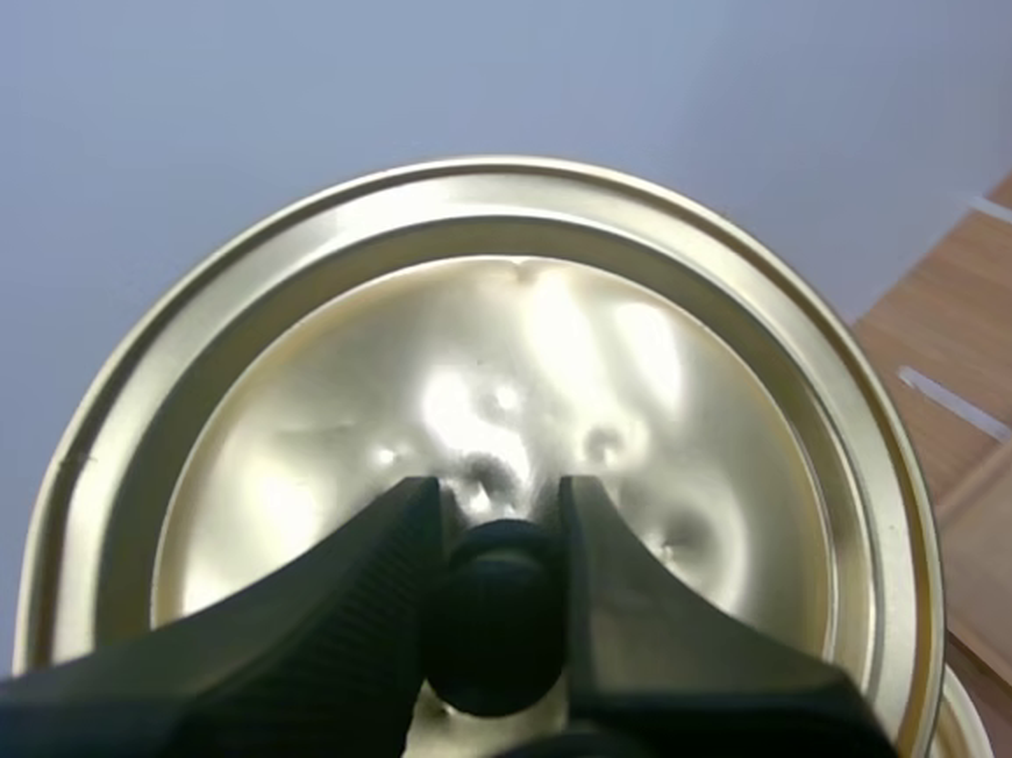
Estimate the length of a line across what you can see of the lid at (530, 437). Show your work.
Real span ≈ 16.5 cm
Endpoints: (87, 396), (918, 474)
Apparent span = √((918 − 87)² + (474 − 396)²) = 835 px
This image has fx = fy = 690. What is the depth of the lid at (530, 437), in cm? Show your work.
Distance = focal length × real span / apparent span = 690 × 16.5 / 835 = 13.6 cm
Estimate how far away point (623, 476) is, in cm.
14.2
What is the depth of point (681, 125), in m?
0.354
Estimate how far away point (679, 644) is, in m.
0.068
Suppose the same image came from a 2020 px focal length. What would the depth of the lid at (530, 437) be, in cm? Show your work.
Distance = focal length × real span / apparent span = 2020 × 16.5 / 835 = 39.9 cm
